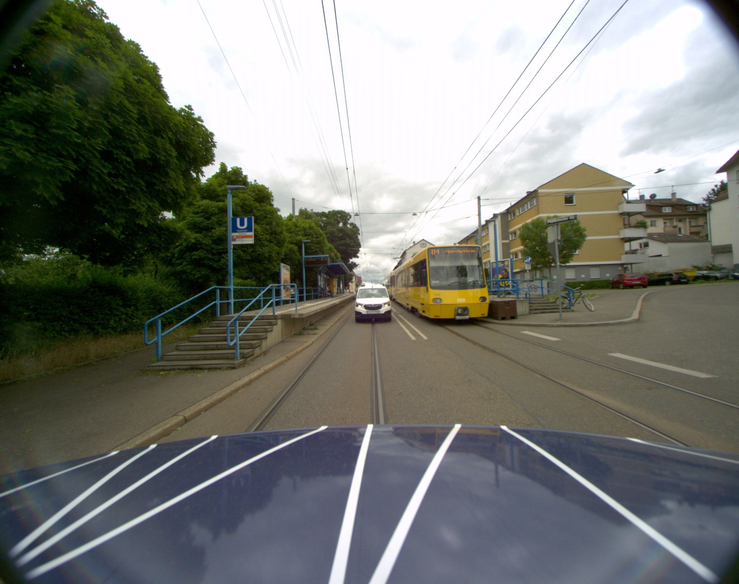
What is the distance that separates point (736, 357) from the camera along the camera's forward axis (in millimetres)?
5221

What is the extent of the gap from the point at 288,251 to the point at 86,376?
1201cm

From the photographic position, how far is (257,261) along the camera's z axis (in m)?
11.2

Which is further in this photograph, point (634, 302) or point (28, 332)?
point (634, 302)

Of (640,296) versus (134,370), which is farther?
(640,296)

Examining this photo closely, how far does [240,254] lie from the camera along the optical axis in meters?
10.7

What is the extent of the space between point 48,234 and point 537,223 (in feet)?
76.7

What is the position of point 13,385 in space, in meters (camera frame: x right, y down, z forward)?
(-6.69, 1.69, 4.86)

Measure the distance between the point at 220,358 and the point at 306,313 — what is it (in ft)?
13.2

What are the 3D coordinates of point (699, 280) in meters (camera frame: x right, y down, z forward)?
(34.20, -1.49, 27.00)

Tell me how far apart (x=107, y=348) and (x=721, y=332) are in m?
16.8

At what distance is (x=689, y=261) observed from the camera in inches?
1382

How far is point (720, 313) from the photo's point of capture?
382 inches

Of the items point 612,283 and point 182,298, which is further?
point 612,283

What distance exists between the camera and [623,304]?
44.9 feet

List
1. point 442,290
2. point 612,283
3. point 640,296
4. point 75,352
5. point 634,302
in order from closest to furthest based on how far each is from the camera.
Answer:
point 75,352 < point 442,290 < point 634,302 < point 640,296 < point 612,283

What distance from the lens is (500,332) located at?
9.38 metres

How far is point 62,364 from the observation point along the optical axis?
588 cm

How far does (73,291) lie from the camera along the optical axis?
23.6ft

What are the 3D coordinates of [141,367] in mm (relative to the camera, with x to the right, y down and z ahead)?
(-5390, 1692, 6100)

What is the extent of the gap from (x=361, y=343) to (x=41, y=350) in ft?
25.0

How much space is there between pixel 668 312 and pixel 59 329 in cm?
2029

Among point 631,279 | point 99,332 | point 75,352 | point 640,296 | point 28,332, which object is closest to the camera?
point 28,332
